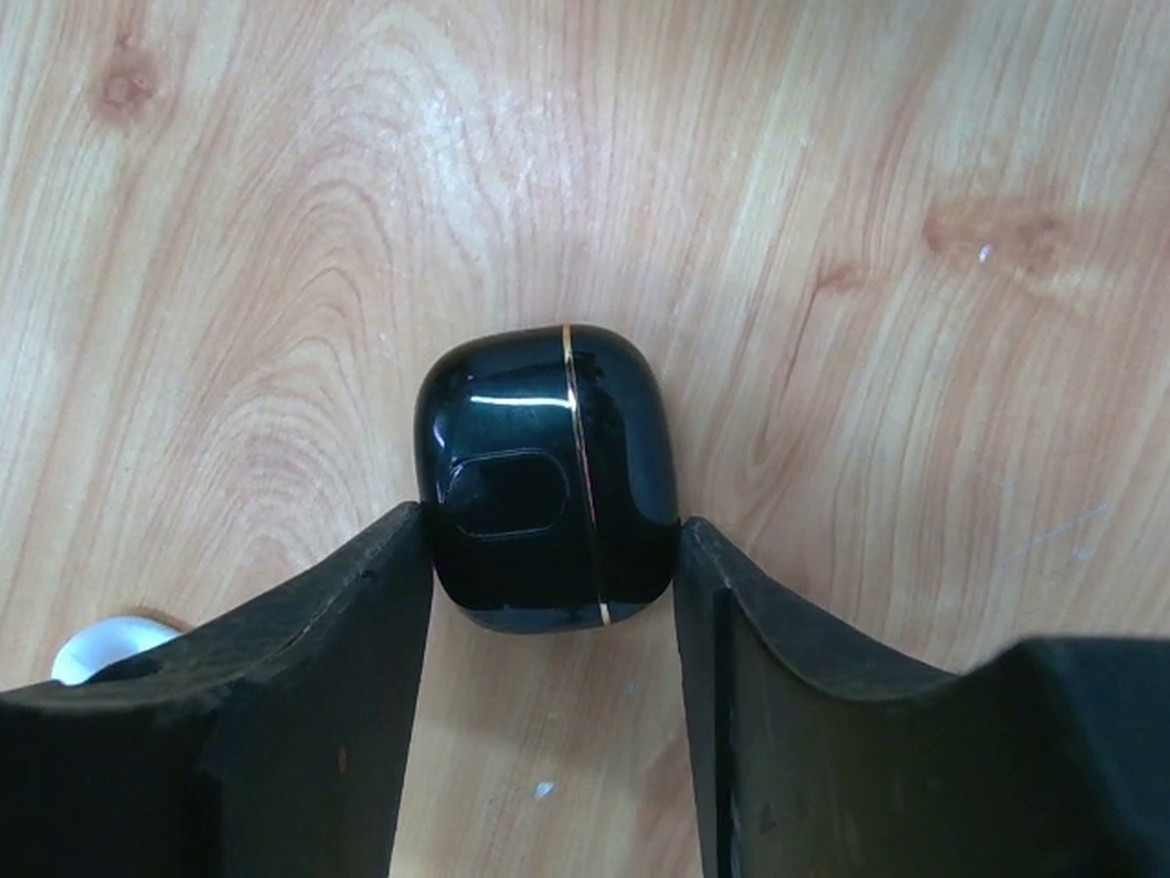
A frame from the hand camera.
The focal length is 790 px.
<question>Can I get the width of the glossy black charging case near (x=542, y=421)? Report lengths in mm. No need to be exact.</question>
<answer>44</answer>
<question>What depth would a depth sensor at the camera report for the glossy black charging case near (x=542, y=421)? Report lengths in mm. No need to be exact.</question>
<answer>130</answer>
